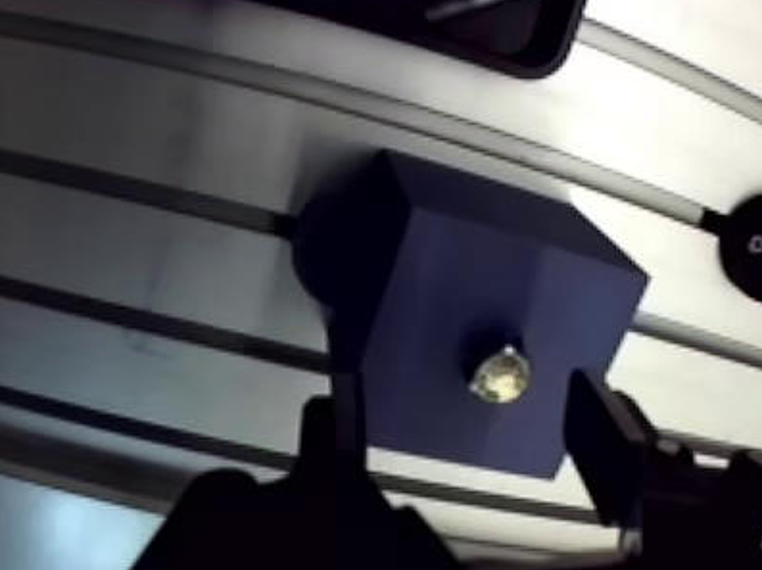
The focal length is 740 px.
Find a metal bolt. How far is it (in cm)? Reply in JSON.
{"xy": [500, 371], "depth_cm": 20.0}
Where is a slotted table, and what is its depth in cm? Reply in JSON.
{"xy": [68, 208], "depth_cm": 25.5}
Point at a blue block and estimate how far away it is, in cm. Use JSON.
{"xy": [413, 285], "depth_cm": 19.7}
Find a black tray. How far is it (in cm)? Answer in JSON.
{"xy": [547, 37], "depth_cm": 22.1}
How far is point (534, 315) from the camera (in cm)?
20.3
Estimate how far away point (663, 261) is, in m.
0.275
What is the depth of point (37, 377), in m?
0.285
